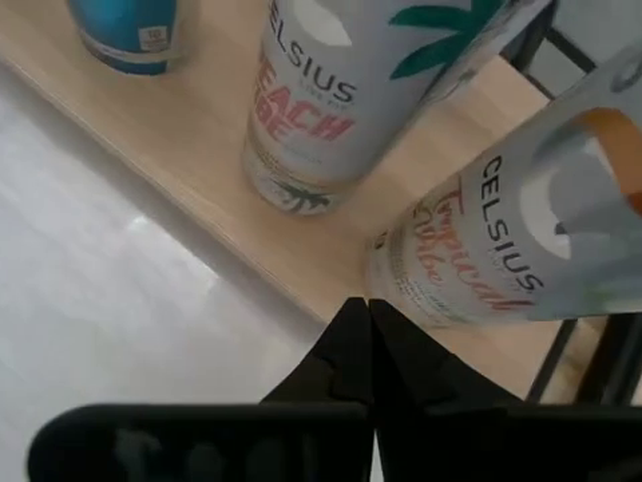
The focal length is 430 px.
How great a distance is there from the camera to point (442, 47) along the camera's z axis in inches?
3.60

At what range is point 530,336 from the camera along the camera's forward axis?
21.9 centimetres

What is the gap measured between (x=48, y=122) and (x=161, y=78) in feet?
0.23

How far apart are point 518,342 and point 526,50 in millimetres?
195

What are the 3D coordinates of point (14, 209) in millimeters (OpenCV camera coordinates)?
(-145, -15, 205)

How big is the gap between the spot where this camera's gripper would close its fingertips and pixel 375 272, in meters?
0.08

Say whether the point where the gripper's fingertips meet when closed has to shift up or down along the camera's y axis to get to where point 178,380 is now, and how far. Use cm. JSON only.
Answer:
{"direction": "down", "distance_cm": 4.6}

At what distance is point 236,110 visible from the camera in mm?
209

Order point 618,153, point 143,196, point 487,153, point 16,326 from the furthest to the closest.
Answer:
point 143,196 > point 16,326 > point 487,153 > point 618,153

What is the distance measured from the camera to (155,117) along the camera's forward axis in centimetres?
19.9

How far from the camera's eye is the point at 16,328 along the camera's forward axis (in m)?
0.19

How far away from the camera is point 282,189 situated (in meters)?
0.17

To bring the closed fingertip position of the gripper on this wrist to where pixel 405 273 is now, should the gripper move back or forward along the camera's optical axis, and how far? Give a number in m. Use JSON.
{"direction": "forward", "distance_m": 0.049}

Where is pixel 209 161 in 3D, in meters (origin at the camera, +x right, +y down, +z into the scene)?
(-0.052, -0.037, 0.202)

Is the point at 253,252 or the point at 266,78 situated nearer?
the point at 266,78

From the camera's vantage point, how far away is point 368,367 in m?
0.07

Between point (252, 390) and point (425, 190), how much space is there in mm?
132

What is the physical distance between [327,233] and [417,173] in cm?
6.0

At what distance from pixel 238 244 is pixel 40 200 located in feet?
0.33

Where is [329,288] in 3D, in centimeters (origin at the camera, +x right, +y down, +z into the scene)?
(0.4, 2.2, 20.3)

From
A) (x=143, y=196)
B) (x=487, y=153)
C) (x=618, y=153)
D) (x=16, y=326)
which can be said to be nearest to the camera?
(x=618, y=153)

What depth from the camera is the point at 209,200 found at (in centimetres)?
19.8

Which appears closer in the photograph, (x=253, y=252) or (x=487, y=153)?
(x=487, y=153)

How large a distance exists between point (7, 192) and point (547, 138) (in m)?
0.23

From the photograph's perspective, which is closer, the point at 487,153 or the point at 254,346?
the point at 487,153

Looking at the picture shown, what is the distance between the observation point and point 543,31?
29.1 cm

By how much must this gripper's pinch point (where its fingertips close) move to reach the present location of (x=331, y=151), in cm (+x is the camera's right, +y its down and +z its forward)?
(-0.9, -4.7, 2.8)
